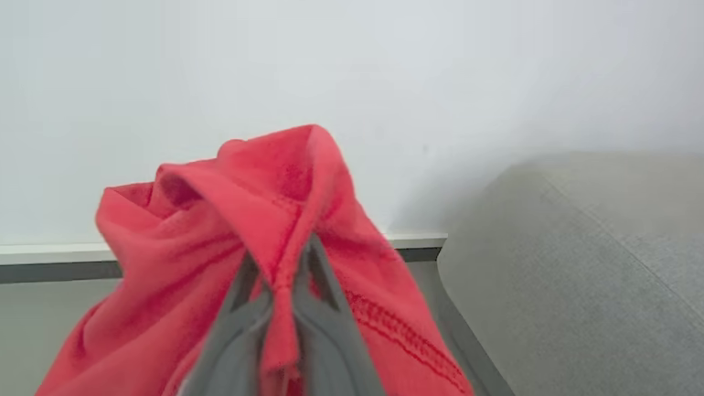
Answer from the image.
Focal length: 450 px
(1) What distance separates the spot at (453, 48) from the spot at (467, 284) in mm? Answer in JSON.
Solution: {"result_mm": 317}
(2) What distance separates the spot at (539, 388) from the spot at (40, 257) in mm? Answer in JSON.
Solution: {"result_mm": 653}
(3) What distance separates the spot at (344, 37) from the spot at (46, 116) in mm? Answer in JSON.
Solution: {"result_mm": 361}
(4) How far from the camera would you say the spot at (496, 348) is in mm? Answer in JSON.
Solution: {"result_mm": 576}
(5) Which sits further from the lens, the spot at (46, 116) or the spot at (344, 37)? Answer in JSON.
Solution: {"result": "spot at (344, 37)"}
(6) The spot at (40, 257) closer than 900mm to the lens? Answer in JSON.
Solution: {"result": true}
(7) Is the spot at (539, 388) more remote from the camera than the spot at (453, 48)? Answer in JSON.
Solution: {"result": false}
